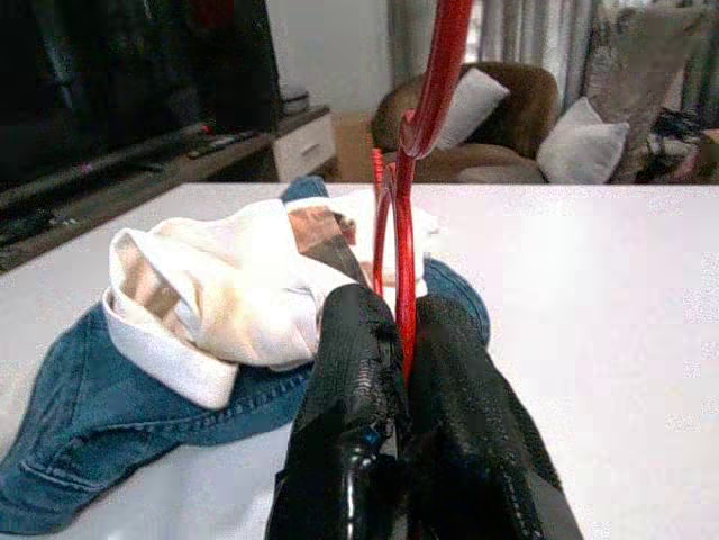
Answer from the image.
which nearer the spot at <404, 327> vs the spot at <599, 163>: The spot at <404, 327>
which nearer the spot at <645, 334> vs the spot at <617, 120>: The spot at <645, 334>
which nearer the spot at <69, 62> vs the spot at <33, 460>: The spot at <33, 460>
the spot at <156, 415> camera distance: 26.4 centimeters
